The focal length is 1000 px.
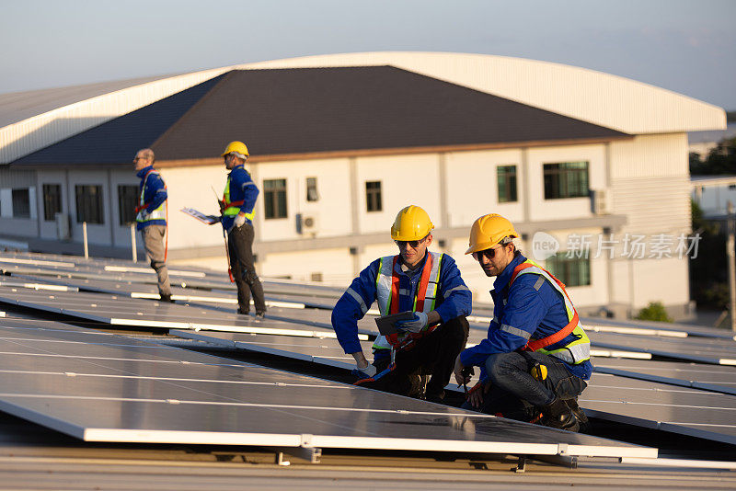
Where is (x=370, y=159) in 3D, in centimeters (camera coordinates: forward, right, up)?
(3912, 9, 337)

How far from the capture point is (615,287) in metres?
43.8

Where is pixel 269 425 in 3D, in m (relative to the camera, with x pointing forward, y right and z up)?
(4.61, -0.46, -0.83)

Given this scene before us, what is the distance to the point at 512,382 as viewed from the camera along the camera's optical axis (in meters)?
6.52

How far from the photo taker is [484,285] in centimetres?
4138

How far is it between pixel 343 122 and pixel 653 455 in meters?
35.1

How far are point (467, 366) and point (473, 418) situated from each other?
3.18 feet

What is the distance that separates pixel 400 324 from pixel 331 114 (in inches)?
1322

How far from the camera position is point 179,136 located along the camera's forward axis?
118 feet

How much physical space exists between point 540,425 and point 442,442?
1.77m

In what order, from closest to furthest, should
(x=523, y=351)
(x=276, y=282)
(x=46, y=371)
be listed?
(x=46, y=371) < (x=523, y=351) < (x=276, y=282)

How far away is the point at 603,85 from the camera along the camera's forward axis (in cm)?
4666

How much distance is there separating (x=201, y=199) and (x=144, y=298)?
23.0 meters

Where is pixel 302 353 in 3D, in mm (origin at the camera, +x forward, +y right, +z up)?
(8461, -557, -916)

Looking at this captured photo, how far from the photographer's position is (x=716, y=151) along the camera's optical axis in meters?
72.9

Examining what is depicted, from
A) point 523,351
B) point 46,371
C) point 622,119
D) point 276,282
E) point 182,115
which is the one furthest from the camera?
point 622,119

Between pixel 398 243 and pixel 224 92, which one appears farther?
pixel 224 92

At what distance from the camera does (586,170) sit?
43.2 metres

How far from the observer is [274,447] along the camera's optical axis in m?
4.87

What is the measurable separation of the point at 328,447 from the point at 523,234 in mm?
37468

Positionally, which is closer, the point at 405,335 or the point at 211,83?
the point at 405,335

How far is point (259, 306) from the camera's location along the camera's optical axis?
12.0 m

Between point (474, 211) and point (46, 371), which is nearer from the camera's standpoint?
point (46, 371)
